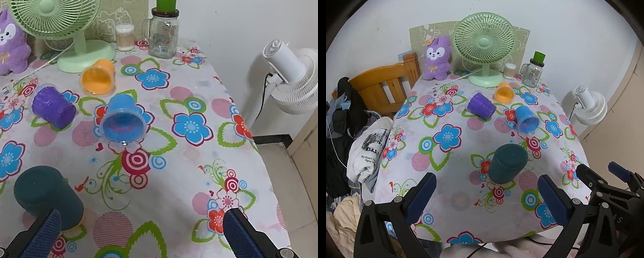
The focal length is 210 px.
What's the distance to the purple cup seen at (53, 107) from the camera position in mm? ~350 mm
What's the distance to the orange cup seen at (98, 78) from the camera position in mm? ~462 mm
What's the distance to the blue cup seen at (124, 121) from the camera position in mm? ~393 mm
